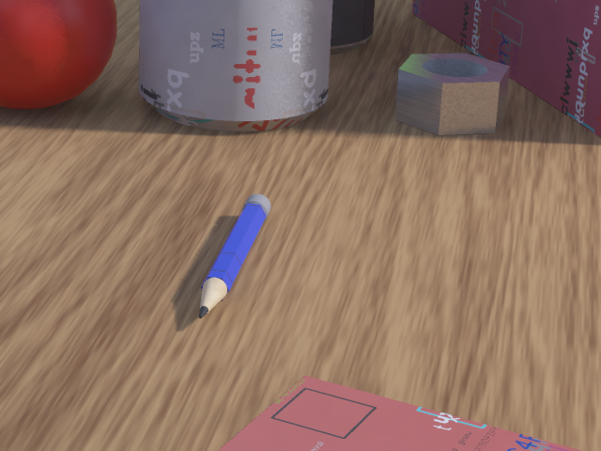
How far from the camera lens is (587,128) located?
63.0cm

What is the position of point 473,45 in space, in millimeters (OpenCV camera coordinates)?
(75, -78, 720)

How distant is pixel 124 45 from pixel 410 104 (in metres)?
0.149

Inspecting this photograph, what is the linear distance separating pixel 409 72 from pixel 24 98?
0.467 feet

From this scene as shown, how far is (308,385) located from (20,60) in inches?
10.50

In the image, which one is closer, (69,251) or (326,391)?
(326,391)

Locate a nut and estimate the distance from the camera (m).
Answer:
(452, 94), 0.611 m

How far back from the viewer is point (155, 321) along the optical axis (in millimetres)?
455

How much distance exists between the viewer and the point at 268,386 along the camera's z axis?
16.62 inches

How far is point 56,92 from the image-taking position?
0.604m

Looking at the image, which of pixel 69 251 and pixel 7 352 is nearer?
pixel 7 352

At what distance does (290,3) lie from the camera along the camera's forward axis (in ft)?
1.942

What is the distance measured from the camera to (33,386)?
416mm

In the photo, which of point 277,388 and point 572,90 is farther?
point 572,90

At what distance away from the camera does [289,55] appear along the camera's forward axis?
0.599 m

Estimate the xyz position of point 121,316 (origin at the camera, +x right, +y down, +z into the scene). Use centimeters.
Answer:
(-4.9, 2.5, 45.7)

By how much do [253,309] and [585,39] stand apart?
0.222 m

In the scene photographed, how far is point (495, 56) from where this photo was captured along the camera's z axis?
2.298 ft
